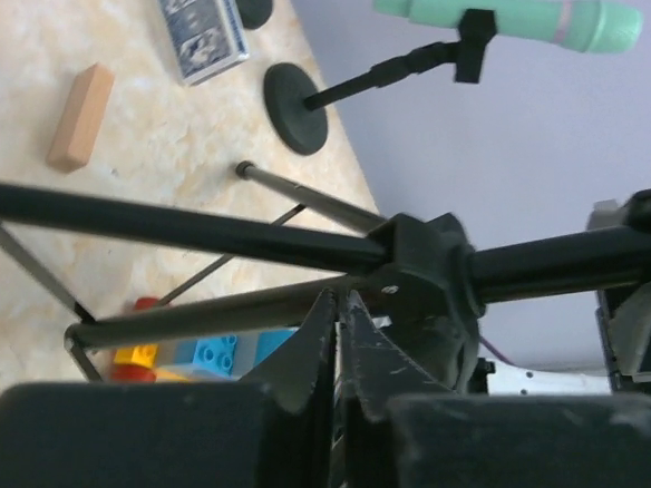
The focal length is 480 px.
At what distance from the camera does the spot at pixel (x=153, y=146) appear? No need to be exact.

Roughly 39cm.

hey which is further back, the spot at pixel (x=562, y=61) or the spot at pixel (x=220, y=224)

The spot at pixel (x=562, y=61).

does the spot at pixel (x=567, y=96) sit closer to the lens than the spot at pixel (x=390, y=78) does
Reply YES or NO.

NO.

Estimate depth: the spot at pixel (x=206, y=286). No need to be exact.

Roughly 41cm.

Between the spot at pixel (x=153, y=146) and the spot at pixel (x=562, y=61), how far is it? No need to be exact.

Roughly 50cm.

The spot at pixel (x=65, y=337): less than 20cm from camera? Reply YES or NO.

NO.

